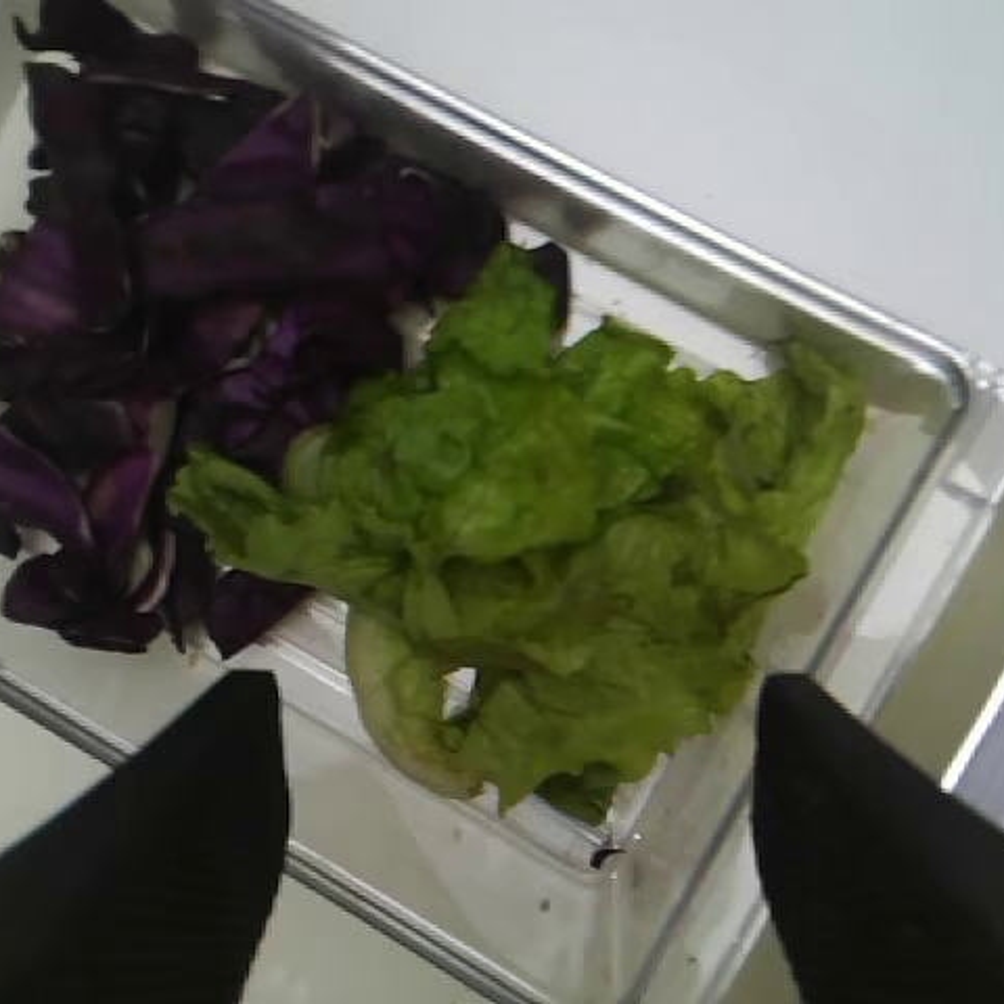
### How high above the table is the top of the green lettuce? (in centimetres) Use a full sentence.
Measured up from the table, the highest point of the green lettuce is at 4.2 centimetres.

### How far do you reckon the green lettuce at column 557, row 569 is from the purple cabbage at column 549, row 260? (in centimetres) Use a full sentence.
The vector from the green lettuce at column 557, row 569 to the purple cabbage at column 549, row 260 has a length of 6.6 centimetres.

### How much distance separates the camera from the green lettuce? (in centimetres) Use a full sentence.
From the viewpoint of this photo, the green lettuce is 19.5 centimetres away.

